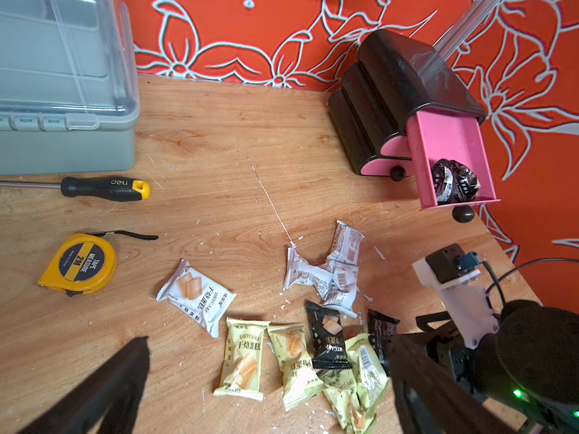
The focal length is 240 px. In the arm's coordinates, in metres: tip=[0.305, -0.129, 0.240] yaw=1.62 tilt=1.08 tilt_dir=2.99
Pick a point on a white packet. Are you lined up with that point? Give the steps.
White packet: pixel (203, 299)
Going straight down, the gripper lands at: (198, 368)
Offset right in the image ≈ -0.006 m, after correcting for the viewing angle (in raw pixels, the point is right of the landing spot)
Offset up in the image ≈ 0.066 m
Image right, in the arm's axes = (cos(yaw), sin(yaw)) = (cos(1.62), sin(1.62)) = (-0.049, 0.999)
Image up, in the arm's axes = (-sin(yaw), cos(yaw)) = (-0.999, -0.049)
Move = offset right × image right + offset up × image up = -0.006 × (-0.049, 0.999) + 0.066 × (-0.999, -0.049) = (-0.066, -0.009) m
Target = tip + move = (0.305, -0.129) + (-0.066, -0.009) = (0.239, -0.138) m
Length of the move = √((-0.066)² + (-0.009)²) = 0.067 m
Lined up (within 0.02 m)? 0.067 ≥ 0.02, so no
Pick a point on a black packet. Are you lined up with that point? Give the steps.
Black packet: pixel (331, 359)
Going straight down, the gripper lands at: (198, 368)
Offset right in the image ≈ 0.160 m
Offset up in the image ≈ 0.009 m
Image right, in the arm's axes = (cos(yaw), sin(yaw)) = (cos(1.62), sin(1.62)) = (-0.049, 0.999)
Image up, in the arm's axes = (-sin(yaw), cos(yaw)) = (-0.999, -0.049)
Move = offset right × image right + offset up × image up = 0.160 × (-0.049, 0.999) + 0.009 × (-0.999, -0.049) = (-0.017, 0.159) m
Target = tip + move = (0.305, -0.129) + (-0.017, 0.159) = (0.288, 0.030) m
Length of the move = √((-0.017)² + 0.159²) = 0.160 m
Lined up (within 0.02 m)? 0.160 ≥ 0.02, so no
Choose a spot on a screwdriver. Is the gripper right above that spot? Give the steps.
Screwdriver: pixel (118, 188)
Going straight down, the gripper lands at: (198, 368)
Offset right in the image ≈ -0.130 m
Offset up in the image ≈ 0.185 m
Image right, in the arm's axes = (cos(yaw), sin(yaw)) = (cos(1.62), sin(1.62)) = (-0.049, 0.999)
Image up, in the arm's axes = (-sin(yaw), cos(yaw)) = (-0.999, -0.049)
Move = offset right × image right + offset up × image up = -0.130 × (-0.049, 0.999) + 0.185 × (-0.999, -0.049) = (-0.178, -0.139) m
Target = tip + move = (0.305, -0.129) + (-0.178, -0.139) = (0.127, -0.268) m
Length of the move = √((-0.178)² + (-0.139)²) = 0.226 m
Lined up (within 0.02 m)? 0.226 ≥ 0.02, so no
